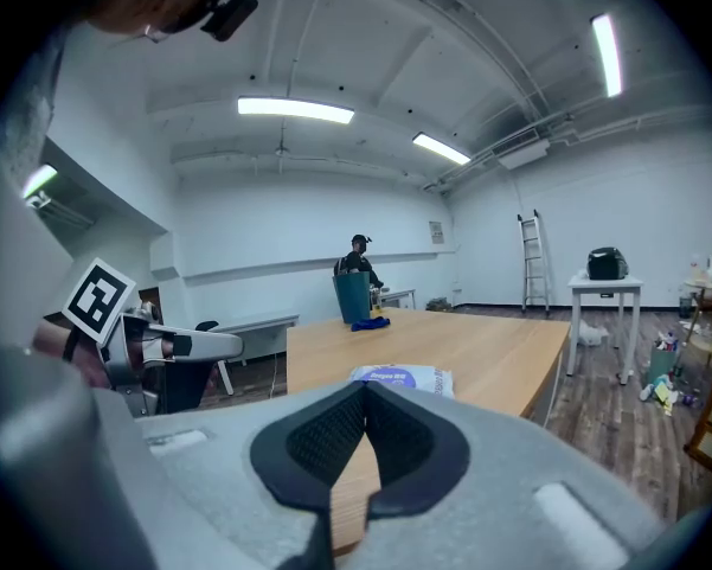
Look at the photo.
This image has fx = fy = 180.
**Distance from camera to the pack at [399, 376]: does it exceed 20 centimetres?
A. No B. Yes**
B

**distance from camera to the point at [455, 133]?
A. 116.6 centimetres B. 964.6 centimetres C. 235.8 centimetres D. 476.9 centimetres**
C

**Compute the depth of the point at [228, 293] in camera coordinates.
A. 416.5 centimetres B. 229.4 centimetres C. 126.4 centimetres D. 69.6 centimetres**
B

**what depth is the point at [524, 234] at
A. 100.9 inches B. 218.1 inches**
A

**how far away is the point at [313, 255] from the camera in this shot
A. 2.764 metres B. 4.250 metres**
A

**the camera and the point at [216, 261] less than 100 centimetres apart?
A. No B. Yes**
A

